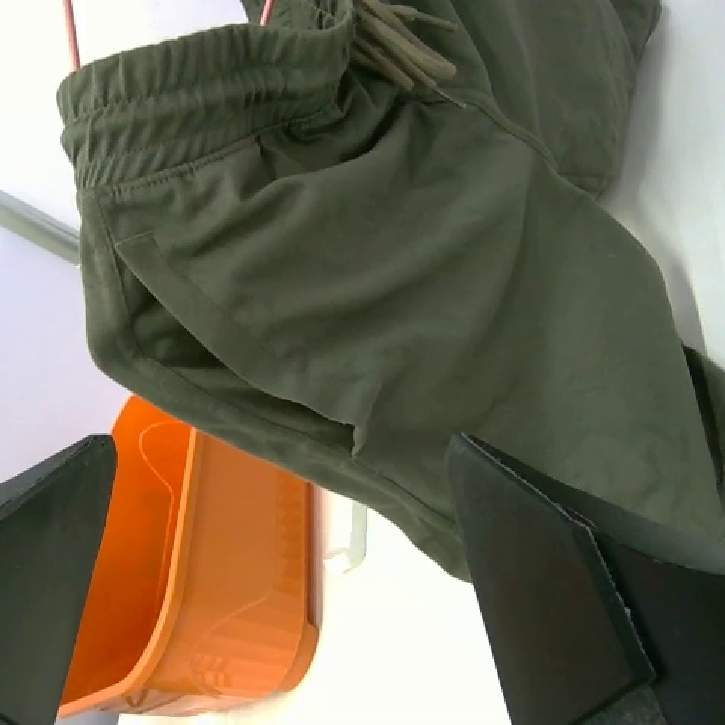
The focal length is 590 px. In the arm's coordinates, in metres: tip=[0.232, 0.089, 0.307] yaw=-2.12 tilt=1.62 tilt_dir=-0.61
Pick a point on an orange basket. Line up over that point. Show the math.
Orange basket: pixel (197, 626)
Spot straight below the gripper: right of the picture
Error right in the picture ~ -0.332 m
Error up in the picture ~ 0.094 m
Picture right, in the arm's axes = (cos(yaw), sin(yaw)) = (cos(-2.12), sin(-2.12)) = (-0.522, -0.853)
Picture up, in the arm's axes = (-sin(yaw), cos(yaw)) = (0.853, -0.522)
Move = error right * picture right + error up * picture up = -0.332 * (-0.522, -0.853) + 0.094 * (0.853, -0.522) = (0.253, 0.234) m
Goal = tip + move = (0.232, 0.089) + (0.253, 0.234) = (0.485, 0.323) m
Length of the move = sqrt(0.253**2 + 0.234**2) = 0.345 m
Lined up already (within 0.02 m)? 0.345 >= 0.02, so no
